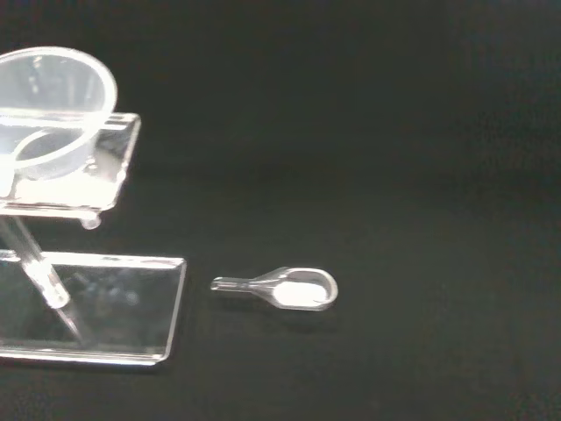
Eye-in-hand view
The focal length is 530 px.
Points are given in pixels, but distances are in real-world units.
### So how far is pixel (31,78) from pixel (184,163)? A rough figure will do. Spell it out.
twenty-six centimetres

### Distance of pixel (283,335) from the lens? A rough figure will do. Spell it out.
forty-four centimetres

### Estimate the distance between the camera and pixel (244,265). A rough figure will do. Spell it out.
forty-eight centimetres

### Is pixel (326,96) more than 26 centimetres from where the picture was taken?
yes

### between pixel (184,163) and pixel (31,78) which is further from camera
pixel (184,163)

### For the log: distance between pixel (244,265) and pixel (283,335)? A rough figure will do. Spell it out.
eight centimetres

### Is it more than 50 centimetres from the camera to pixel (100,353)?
no

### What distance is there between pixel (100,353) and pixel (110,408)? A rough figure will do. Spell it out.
five centimetres

